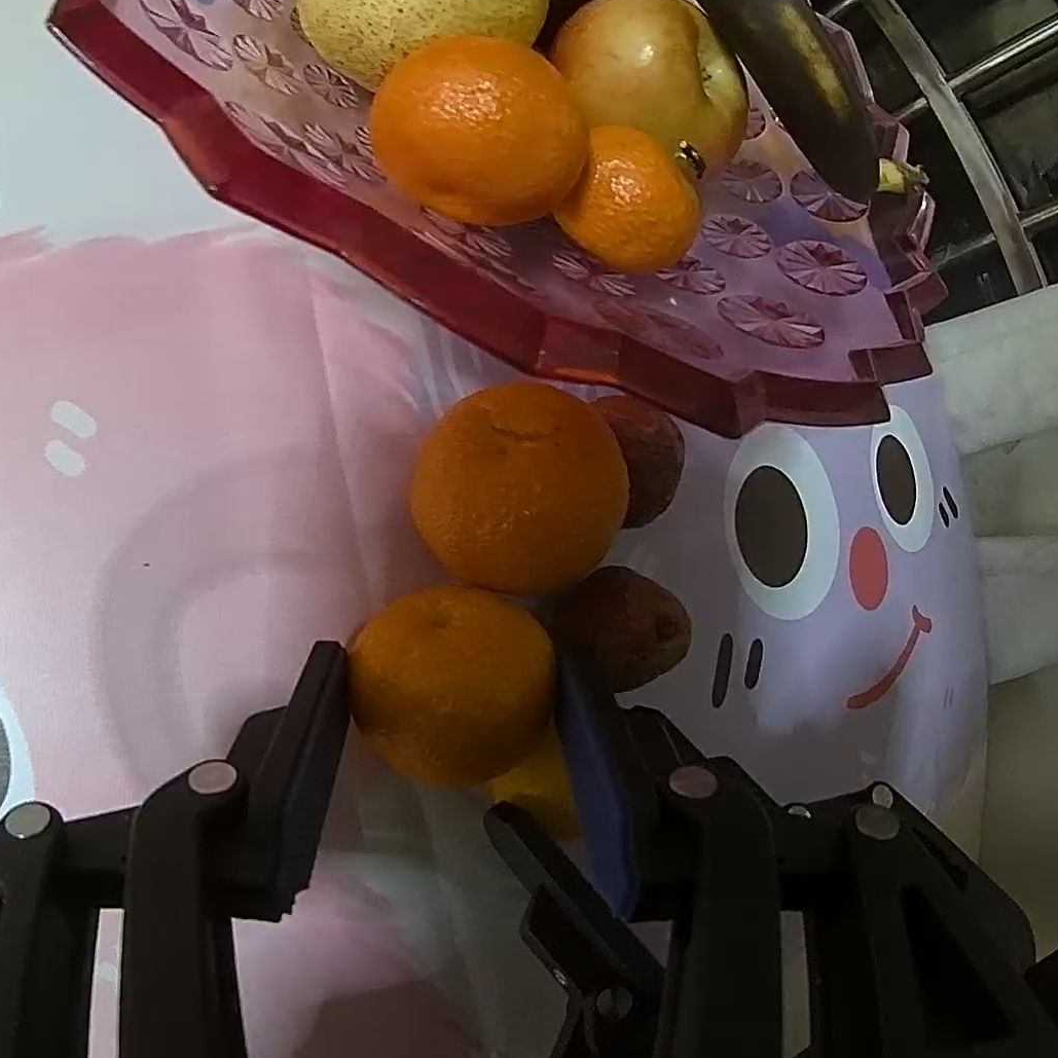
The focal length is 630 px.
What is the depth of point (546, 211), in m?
0.122
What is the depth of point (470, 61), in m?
0.099
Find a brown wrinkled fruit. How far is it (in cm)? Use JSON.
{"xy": [647, 463], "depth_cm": 14.2}
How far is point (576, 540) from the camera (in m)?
0.118
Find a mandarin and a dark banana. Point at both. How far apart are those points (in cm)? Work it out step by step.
Mandarin: at (451, 684), depth ≈ 10.6 cm
Dark banana: at (765, 26), depth ≈ 11.5 cm
Gap in the image plane ≈ 17.8 cm
Depth gap = 11.5 - 10.6 = 0.9 cm
Straight-line distance = sqrt(gap in the image plane^2 + depth gap^2) = sqrt(17.8^2 + 0.9^2) = 17.8 cm
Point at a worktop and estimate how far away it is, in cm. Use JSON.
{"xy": [56, 380], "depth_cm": 12.1}
